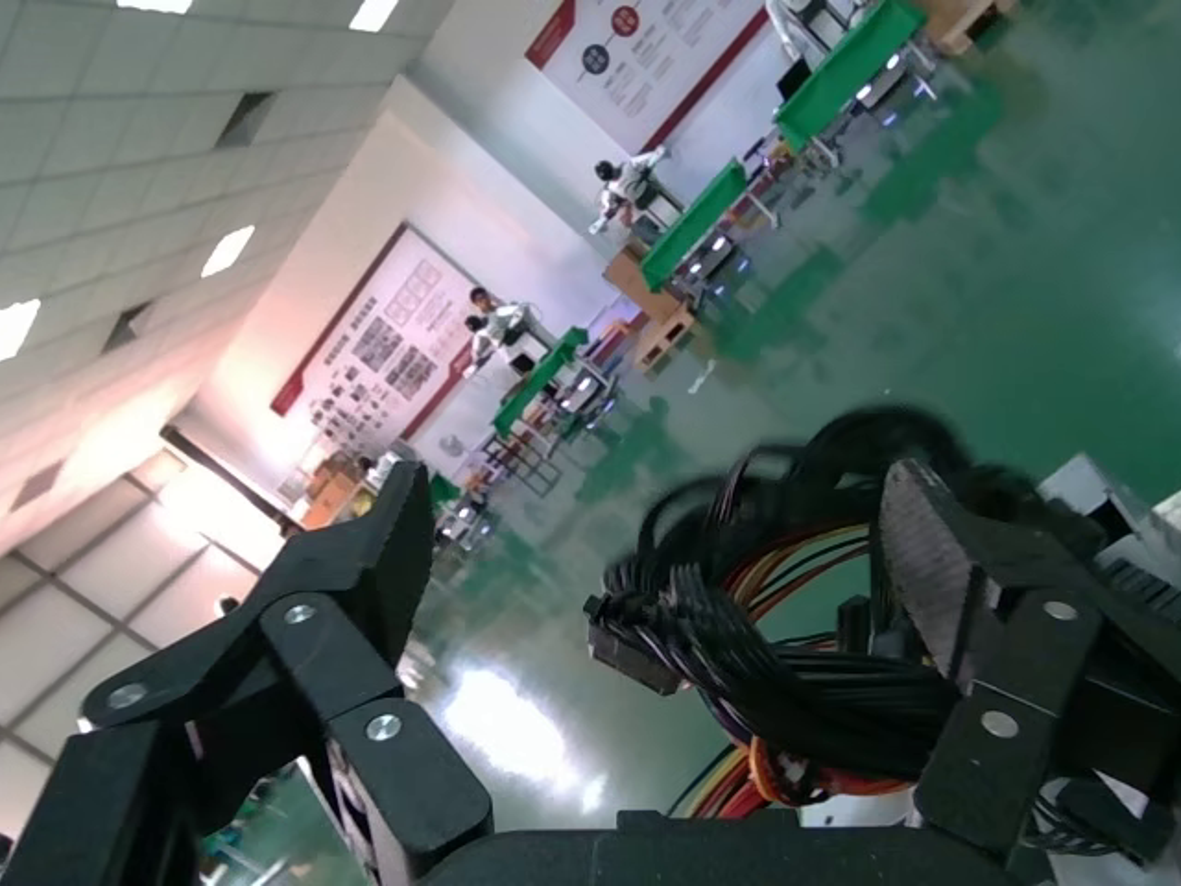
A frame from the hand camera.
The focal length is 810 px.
So how far away from us is the sign located at <371, 373> in this picture, in metres?
6.53

Is the sign located at <371, 373> small enough across to fit a 0.44 m opening?
Nope.

